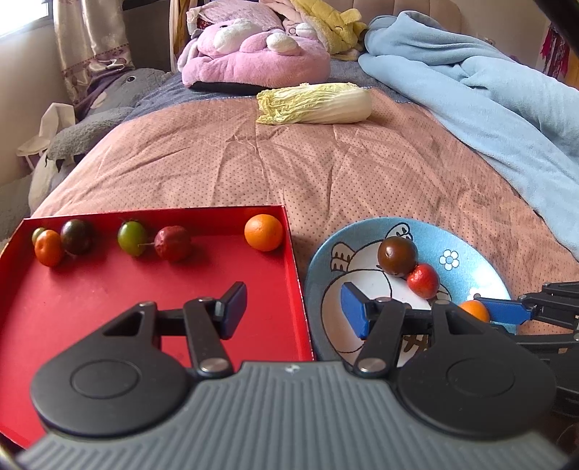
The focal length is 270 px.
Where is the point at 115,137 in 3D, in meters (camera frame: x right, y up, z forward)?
(-0.340, 0.163, 0.412)

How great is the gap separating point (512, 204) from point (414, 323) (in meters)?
0.408

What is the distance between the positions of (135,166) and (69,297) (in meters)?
0.215

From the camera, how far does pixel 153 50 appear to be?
3.766ft

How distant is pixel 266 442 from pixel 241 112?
0.517 m

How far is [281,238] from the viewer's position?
0.242 meters

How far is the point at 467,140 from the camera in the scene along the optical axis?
1.412 ft

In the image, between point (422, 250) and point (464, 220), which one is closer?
point (422, 250)

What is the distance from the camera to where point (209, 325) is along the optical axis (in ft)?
0.273

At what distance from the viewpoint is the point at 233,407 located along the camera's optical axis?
4.4 centimetres

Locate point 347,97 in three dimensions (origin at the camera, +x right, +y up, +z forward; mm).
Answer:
(94, 221, 434)

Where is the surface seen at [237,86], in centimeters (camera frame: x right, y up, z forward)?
(-12.5, 29.8, 52.4)

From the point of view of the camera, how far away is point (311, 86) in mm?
445

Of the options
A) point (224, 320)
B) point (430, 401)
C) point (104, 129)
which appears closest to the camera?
point (430, 401)

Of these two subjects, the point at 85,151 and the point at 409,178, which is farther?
the point at 85,151

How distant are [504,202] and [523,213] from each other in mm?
40

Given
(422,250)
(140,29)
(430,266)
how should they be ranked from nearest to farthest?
1. (430,266)
2. (422,250)
3. (140,29)

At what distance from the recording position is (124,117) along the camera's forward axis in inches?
29.24

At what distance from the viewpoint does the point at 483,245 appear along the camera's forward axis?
260 millimetres

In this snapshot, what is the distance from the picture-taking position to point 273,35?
0.458 m

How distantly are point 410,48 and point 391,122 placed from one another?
44.1cm

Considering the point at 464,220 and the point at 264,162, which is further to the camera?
the point at 264,162
